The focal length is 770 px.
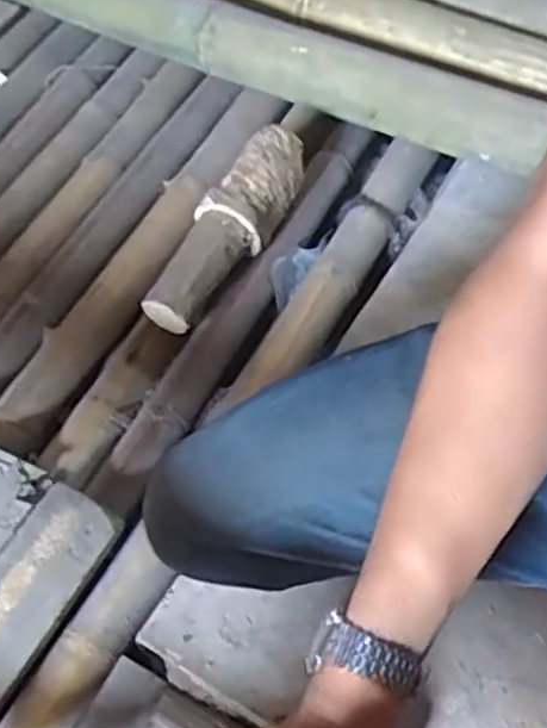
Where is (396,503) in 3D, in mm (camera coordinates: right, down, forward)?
(60, 68, 366)

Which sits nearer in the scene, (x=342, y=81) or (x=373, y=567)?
(x=373, y=567)

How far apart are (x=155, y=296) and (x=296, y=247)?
19.1 cm

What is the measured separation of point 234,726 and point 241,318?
1.334 ft

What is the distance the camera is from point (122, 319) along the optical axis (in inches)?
34.61

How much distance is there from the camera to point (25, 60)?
1.114m

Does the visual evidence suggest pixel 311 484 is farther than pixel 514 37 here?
No

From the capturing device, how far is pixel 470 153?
866mm

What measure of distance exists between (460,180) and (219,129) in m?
0.314

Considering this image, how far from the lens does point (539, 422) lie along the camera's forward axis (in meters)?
0.364

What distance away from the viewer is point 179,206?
944 mm

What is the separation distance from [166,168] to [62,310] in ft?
0.735

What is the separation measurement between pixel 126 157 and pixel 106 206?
75mm

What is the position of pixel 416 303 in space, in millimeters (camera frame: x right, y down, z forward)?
(156, -65, 832)

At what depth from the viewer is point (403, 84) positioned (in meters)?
0.873

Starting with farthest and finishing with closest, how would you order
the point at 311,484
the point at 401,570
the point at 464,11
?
the point at 464,11 → the point at 311,484 → the point at 401,570

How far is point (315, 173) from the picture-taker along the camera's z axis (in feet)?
3.061

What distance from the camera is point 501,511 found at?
1.193 feet

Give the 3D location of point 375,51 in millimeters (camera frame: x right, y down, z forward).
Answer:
(117, -351, 884)

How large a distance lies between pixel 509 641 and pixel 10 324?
0.607 m

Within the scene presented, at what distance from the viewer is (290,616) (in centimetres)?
66.9

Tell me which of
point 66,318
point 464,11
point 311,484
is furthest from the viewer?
point 464,11

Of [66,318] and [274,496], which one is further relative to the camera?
[66,318]
